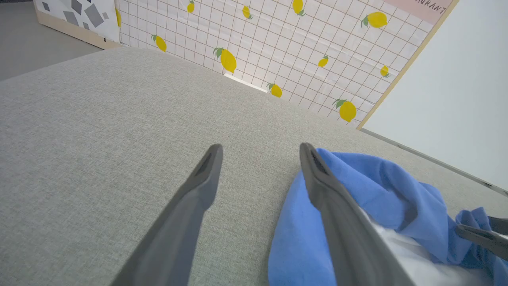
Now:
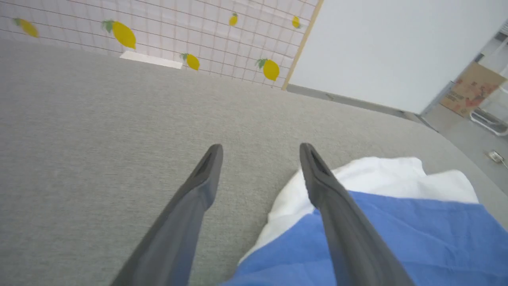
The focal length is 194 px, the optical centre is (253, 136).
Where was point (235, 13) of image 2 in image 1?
[326, 56]
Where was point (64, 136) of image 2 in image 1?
[222, 137]
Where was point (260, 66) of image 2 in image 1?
[337, 106]
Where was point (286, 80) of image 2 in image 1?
[361, 123]
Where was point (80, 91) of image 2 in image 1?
[226, 106]
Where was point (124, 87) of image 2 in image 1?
[253, 108]
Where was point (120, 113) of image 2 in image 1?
[254, 129]
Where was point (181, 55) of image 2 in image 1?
[269, 84]
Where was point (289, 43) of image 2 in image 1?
[373, 90]
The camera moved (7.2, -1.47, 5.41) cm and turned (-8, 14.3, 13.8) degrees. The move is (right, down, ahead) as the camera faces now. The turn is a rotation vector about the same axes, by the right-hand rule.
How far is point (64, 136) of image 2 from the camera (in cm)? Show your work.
In image 1: (222, 137)
Lens distortion: too large to triangulate
Depth by eye ≈ 16.7 cm
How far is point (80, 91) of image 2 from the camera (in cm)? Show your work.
In image 1: (226, 106)
Lens distortion: too large to triangulate
Depth by eye ≈ 21.4 cm
